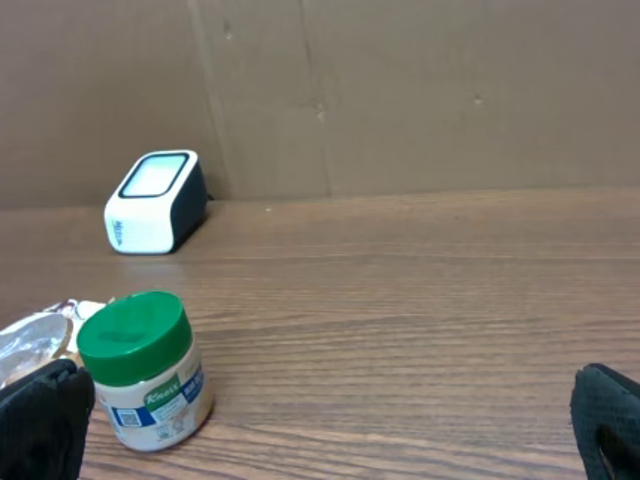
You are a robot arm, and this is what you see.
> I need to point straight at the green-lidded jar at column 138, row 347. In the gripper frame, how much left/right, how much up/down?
12.0 centimetres to the left; 12.1 centimetres down
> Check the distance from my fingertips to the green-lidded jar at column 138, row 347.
22.8 centimetres
